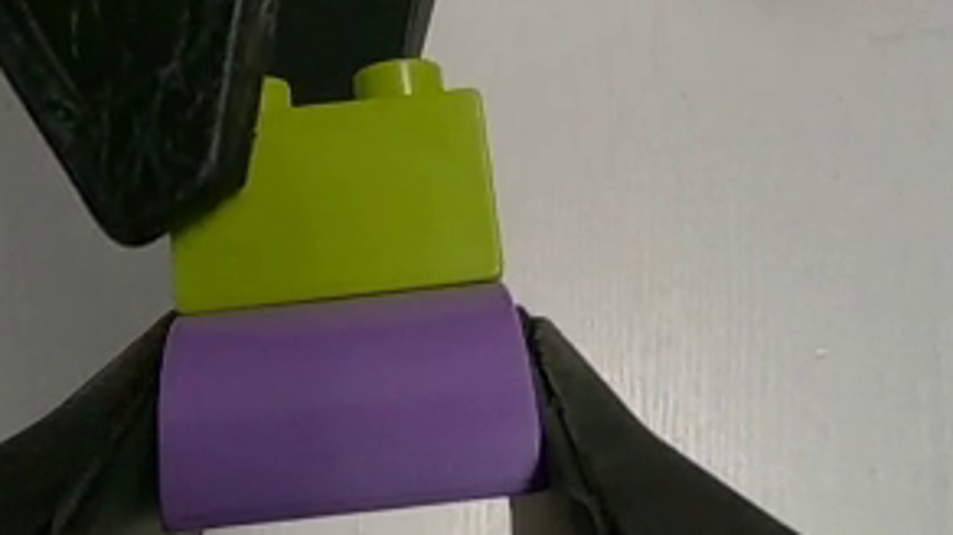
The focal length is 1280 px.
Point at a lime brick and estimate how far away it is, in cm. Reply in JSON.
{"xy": [363, 200], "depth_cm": 12.5}
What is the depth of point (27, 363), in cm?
39.2
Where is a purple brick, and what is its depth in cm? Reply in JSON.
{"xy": [386, 399], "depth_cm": 10.9}
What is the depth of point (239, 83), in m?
0.119
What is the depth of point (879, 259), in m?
0.420
